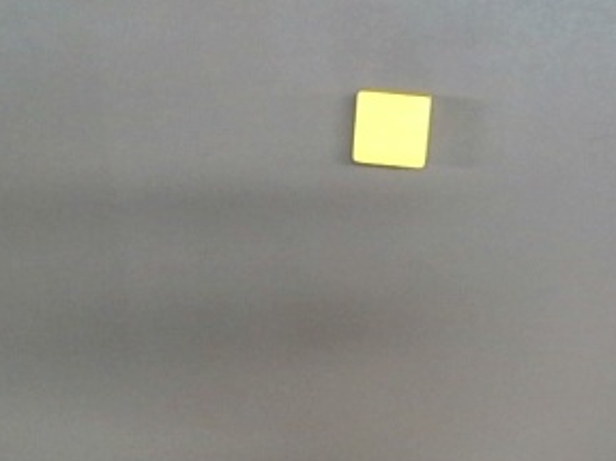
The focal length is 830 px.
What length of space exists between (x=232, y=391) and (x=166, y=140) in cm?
20.4

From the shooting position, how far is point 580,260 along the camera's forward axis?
60.5 centimetres

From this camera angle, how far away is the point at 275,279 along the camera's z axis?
2.143 ft

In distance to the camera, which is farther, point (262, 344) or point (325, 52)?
point (262, 344)

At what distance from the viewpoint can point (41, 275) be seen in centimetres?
68.7

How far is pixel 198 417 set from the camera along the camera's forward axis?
0.69 m

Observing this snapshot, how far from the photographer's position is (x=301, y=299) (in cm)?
65.2

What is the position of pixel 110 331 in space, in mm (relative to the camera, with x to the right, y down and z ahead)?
(-154, 80, 687)

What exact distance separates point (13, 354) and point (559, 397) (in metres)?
0.44

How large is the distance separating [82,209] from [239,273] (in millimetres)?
130

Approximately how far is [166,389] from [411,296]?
0.696 feet

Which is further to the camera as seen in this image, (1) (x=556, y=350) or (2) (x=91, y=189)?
(2) (x=91, y=189)

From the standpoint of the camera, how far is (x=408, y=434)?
65.8cm

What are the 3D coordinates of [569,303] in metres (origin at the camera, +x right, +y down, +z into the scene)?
(0.199, 0.056, 0.613)

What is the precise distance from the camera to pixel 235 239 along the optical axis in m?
0.65

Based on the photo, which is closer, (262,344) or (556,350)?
(556,350)

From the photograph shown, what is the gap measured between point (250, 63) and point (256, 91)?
0.068ft

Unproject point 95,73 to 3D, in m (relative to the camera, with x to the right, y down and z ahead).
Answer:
(-0.156, -0.117, 0.647)

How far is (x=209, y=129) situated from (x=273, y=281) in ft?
0.41

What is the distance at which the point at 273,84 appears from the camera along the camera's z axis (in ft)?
2.05

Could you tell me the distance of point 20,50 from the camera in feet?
2.15
